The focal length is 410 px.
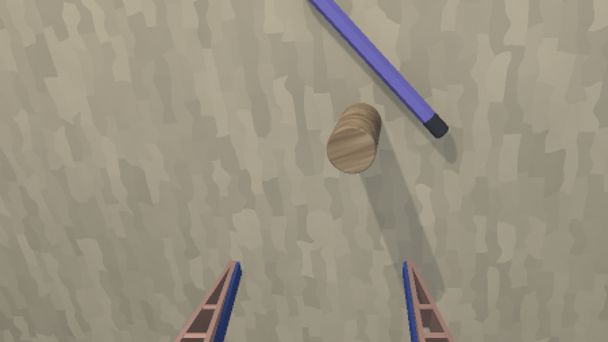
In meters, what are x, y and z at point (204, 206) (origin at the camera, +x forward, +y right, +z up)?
(0.322, -0.072, -0.025)

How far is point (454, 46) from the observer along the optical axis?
0.777ft

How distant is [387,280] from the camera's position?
12.27 inches

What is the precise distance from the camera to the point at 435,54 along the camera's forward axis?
0.241 meters

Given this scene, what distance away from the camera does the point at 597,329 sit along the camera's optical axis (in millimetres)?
288

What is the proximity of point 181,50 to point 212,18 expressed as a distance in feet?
0.102

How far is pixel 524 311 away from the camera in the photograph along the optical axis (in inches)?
11.64

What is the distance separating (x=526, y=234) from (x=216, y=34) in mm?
246

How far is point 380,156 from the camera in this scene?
10.82 inches

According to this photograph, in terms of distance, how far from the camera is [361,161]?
8.69 inches

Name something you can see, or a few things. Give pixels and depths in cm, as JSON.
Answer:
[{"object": "pencil", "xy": [369, 53], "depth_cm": 24.1}, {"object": "cylinder", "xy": [354, 138], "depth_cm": 21.7}]

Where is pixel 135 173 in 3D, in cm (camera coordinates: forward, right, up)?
(32.4, -12.2, -0.1)

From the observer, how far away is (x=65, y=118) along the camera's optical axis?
1.046 ft
